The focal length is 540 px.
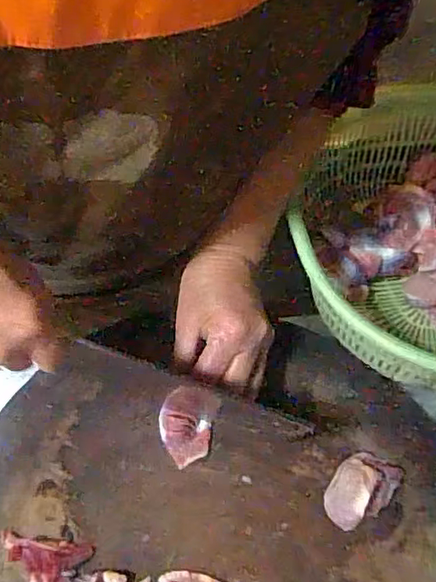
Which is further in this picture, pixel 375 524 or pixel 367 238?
pixel 367 238

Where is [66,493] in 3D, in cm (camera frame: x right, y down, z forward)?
(-11.7, 15.5, 39.7)

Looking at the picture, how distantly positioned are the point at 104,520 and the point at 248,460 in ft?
0.390

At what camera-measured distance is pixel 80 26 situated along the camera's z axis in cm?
19.4

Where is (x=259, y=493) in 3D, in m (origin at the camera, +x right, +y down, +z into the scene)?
(0.028, 0.154, 0.416)

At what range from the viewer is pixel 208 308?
15.79 inches

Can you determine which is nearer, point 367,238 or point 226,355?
point 226,355

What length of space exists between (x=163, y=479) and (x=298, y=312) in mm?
174

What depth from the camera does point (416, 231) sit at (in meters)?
0.507

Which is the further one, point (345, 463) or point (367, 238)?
point (367, 238)

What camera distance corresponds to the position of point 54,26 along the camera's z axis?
192 mm

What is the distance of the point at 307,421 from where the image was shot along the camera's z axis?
0.435 metres

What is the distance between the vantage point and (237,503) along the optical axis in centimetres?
41.2

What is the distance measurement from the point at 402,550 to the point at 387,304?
0.201 m

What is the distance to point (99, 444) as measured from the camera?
1.348 feet

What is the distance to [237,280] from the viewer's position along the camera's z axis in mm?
403

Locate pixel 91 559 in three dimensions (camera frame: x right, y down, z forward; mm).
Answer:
(-95, 198, 385)

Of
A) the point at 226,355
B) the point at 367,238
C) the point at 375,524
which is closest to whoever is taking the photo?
the point at 226,355

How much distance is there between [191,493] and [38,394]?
0.140 meters

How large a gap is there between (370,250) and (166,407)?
226 millimetres

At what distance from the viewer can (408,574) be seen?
410 mm

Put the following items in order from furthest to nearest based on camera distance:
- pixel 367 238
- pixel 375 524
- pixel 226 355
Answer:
pixel 367 238, pixel 375 524, pixel 226 355

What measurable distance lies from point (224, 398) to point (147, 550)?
127 millimetres
